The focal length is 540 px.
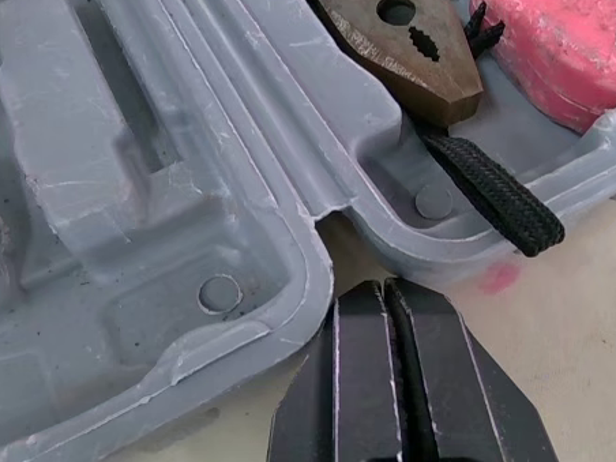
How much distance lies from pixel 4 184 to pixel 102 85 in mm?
30

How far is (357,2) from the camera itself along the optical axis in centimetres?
11.6

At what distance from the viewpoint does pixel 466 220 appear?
0.095m

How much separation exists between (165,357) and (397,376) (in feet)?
0.123

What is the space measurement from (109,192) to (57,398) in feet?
0.127

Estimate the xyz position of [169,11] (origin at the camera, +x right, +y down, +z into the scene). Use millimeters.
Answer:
(-29, -46, 117)

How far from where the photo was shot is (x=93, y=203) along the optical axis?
3.93 inches

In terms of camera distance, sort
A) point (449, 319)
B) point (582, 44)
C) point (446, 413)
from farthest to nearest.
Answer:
point (582, 44), point (449, 319), point (446, 413)

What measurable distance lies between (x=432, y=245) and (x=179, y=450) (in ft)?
0.194

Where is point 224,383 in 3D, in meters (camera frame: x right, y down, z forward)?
(-0.013, 0.023, 0.080)

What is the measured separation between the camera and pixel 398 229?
0.298 ft

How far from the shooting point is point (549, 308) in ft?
0.365

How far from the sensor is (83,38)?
0.388ft

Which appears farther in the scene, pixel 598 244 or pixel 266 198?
pixel 598 244

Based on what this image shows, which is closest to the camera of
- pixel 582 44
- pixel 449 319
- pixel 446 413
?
pixel 446 413

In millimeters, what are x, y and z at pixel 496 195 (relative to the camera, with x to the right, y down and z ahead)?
(32, -6, 88)

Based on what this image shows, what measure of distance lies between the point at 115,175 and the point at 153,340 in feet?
0.105

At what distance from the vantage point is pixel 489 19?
0.114 meters

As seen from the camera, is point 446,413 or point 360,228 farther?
point 360,228

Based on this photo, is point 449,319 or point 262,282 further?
point 262,282

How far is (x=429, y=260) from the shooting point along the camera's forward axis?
8.7 centimetres

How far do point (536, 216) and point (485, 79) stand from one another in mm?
46

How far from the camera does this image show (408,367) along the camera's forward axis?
0.070 meters
